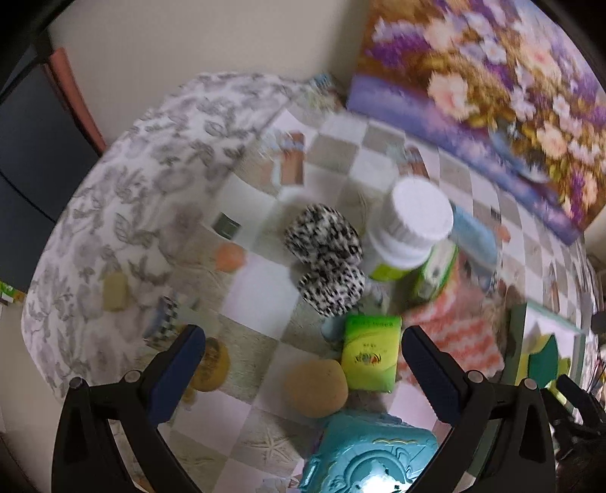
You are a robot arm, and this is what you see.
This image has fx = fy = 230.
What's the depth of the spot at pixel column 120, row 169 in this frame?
around 27.3 centimeters

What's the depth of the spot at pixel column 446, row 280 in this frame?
around 16.6 centimeters

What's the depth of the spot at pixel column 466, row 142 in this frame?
around 27.3 centimeters

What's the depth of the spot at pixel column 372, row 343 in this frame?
around 17.4 centimeters

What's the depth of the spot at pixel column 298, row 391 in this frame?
around 17.1 centimeters

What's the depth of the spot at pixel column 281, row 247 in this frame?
around 23.1 centimeters

